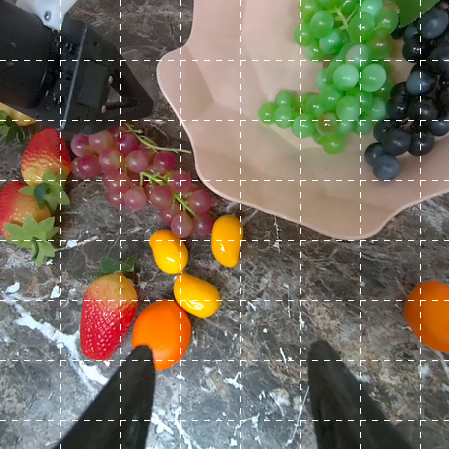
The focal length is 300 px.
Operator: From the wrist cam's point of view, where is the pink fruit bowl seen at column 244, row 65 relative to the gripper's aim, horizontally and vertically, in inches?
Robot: For the TCP to aim directly at the pink fruit bowl seen at column 244, row 65, the required in-plane correction is 0.6 inches right and 2.3 inches up.
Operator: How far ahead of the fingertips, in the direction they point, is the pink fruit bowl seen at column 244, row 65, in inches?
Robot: Only counting the approach direction, the pink fruit bowl seen at column 244, row 65 is forward of the fingertip plane by 9.5 inches.
